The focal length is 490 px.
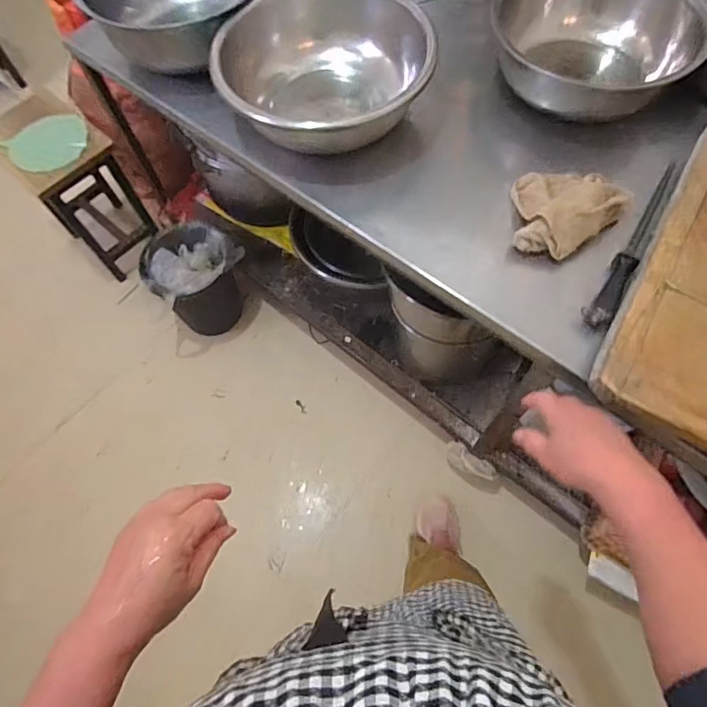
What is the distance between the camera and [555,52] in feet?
3.359

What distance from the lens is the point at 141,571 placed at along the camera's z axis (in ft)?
1.178

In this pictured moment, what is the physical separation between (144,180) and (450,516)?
1364mm

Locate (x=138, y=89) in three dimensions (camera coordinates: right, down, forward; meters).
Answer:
(-0.478, -0.587, 1.086)

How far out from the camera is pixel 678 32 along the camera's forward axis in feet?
2.885

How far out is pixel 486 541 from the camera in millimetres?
1333

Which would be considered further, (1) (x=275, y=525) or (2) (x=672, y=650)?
(1) (x=275, y=525)

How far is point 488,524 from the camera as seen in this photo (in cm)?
133.5

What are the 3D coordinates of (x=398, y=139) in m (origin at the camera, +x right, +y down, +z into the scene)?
(0.086, -0.408, 0.929)

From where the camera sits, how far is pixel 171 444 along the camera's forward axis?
1500 millimetres

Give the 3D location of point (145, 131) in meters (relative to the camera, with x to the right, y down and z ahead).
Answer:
(-0.623, -0.668, 1.466)

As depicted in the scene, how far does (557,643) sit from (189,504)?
3.932 ft

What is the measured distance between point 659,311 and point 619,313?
0.049 m

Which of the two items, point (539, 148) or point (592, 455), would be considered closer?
point (592, 455)

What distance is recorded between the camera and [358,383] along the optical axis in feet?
4.900

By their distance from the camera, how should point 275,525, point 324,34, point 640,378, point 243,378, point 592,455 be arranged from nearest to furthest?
point 592,455
point 640,378
point 324,34
point 275,525
point 243,378

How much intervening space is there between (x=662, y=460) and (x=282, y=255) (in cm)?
113.4

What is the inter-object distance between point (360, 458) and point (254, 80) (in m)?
0.989

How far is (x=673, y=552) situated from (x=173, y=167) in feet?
5.434

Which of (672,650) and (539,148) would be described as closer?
(672,650)

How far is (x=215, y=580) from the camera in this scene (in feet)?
4.306

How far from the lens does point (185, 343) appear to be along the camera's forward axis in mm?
1626

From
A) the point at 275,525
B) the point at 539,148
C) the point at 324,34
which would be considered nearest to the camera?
the point at 324,34
